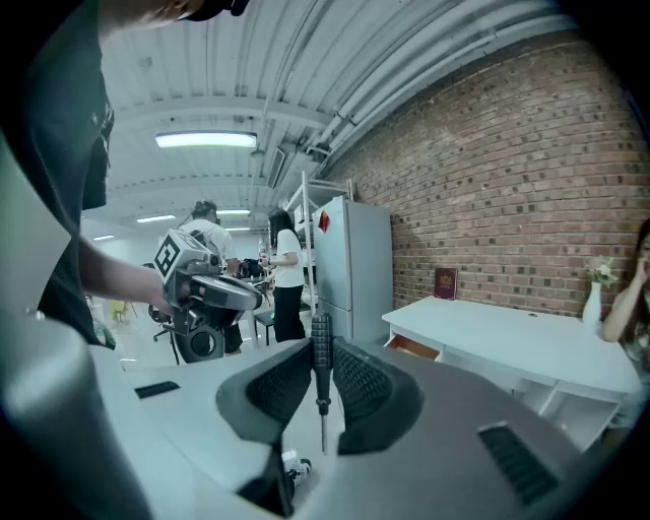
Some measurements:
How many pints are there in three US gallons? There are 24 pints in three US gallons.
Estimate how far from the lens the screwdriver at pixel (321, 359) is. (in centimetres) 10.2
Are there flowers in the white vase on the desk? Yes, there are.
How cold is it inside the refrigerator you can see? Can't tell from the photo.
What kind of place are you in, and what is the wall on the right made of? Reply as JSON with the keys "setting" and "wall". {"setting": "indoor room with people in it", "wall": "brick"}
